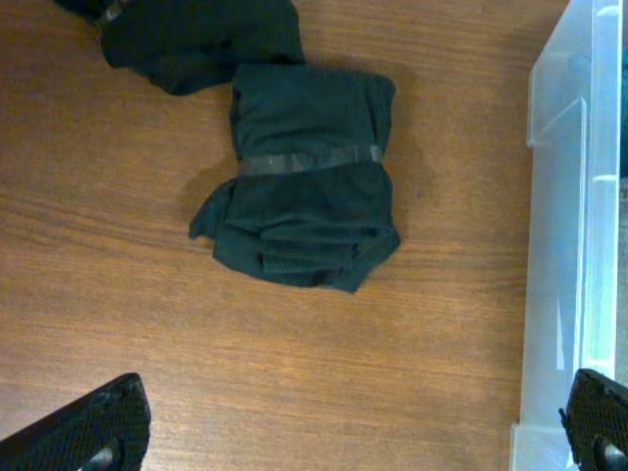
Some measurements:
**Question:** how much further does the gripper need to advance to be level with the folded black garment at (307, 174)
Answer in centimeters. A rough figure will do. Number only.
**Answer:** 21

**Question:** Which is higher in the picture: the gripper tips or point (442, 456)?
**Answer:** the gripper tips

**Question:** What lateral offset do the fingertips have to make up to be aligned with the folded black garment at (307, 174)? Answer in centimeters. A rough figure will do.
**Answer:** left 4

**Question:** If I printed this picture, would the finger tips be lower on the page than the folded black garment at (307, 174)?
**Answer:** yes

